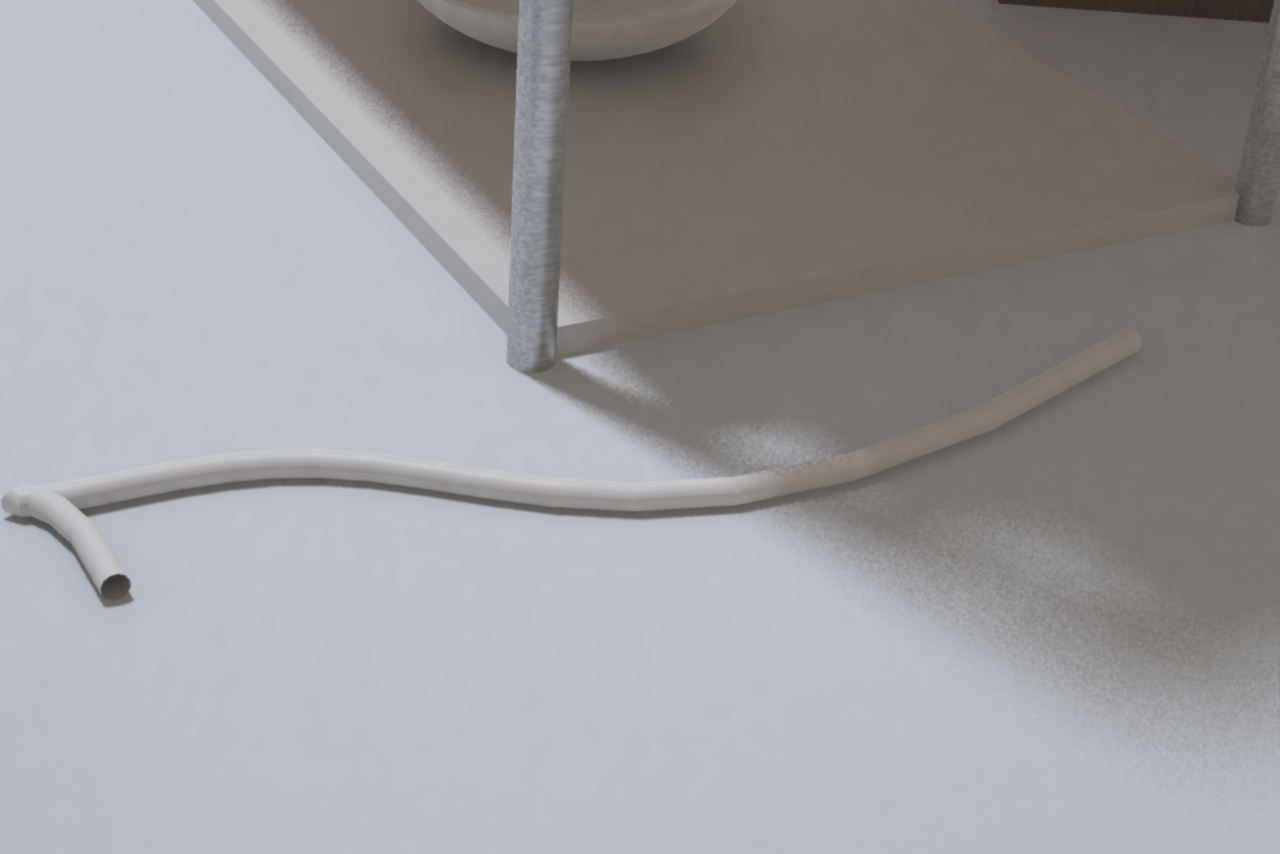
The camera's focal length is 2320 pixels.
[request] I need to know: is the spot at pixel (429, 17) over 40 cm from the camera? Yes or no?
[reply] yes
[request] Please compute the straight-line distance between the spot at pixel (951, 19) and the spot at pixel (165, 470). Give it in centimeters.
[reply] 35.7 cm
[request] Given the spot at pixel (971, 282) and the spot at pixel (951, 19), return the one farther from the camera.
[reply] the spot at pixel (951, 19)
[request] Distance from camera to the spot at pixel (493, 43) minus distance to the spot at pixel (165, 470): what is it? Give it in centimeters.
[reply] 19.1 cm
